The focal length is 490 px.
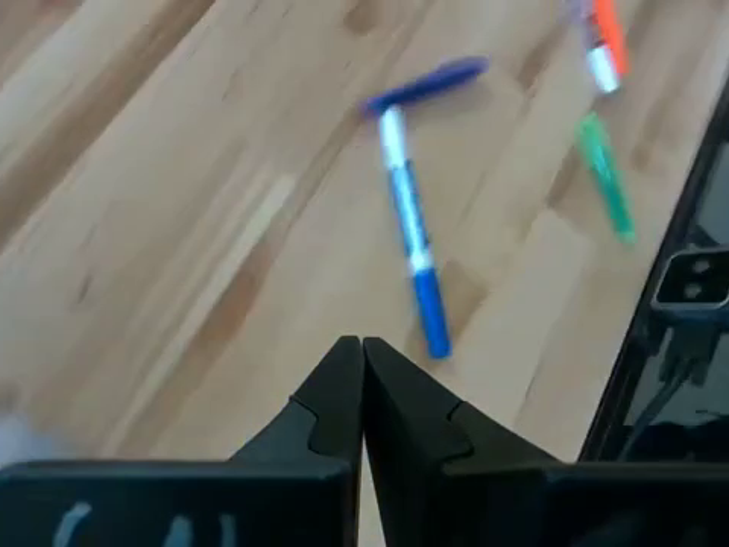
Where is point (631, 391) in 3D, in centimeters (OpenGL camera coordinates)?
(16.9, -7.5, -32.5)

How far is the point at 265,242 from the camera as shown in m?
0.244

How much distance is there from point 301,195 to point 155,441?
0.451 feet

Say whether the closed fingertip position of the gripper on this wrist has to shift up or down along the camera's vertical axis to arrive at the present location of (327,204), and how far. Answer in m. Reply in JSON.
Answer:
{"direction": "up", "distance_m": 0.057}

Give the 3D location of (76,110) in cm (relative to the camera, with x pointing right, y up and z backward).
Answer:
(-13.3, 7.5, -21.6)

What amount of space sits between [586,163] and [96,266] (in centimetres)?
30.3

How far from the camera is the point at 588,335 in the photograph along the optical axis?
1.049 feet

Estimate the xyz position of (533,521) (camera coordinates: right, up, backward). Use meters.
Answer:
(0.014, -0.020, -0.041)

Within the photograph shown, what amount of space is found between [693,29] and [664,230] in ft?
0.554

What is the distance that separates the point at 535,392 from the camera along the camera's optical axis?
29.8cm

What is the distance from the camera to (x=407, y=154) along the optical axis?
284 millimetres

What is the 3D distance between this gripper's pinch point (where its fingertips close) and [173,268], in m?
0.148

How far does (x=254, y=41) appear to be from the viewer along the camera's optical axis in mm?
255

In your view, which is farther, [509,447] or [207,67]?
[207,67]

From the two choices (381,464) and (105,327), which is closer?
(381,464)

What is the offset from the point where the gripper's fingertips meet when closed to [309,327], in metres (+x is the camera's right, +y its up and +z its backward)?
(-0.029, -0.007, -0.138)

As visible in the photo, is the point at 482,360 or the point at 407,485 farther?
the point at 482,360

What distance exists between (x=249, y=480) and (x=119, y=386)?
0.674 feet

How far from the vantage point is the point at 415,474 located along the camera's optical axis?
0.223 feet

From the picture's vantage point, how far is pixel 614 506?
0.037 metres

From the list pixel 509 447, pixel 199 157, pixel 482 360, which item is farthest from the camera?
pixel 482 360

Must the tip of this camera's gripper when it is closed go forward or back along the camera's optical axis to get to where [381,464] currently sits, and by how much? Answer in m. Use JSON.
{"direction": "back", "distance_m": 0.025}

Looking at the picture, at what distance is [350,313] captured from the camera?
10.14 inches

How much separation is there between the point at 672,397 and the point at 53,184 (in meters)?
0.359

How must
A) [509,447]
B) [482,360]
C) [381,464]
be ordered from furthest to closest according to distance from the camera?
1. [482,360]
2. [381,464]
3. [509,447]

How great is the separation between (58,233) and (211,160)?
78 millimetres

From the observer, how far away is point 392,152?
0.276m
